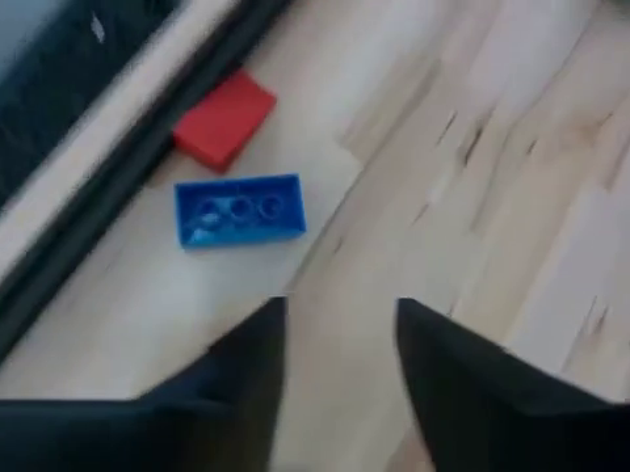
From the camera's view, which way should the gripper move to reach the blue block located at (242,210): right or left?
Left
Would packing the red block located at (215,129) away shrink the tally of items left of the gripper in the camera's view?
Yes
